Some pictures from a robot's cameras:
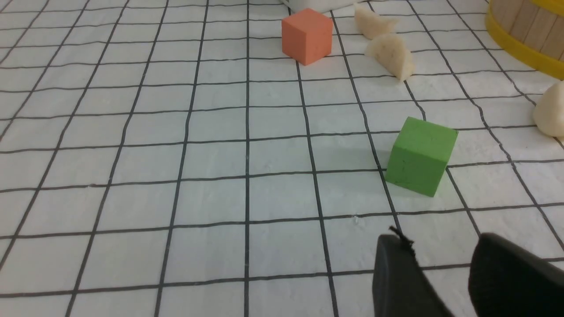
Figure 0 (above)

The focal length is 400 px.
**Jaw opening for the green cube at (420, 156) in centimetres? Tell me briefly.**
Around 3.5 cm across.

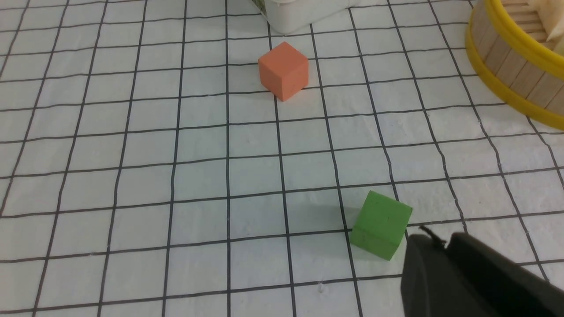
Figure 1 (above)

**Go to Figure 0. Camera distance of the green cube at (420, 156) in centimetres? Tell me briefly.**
25.7 cm.

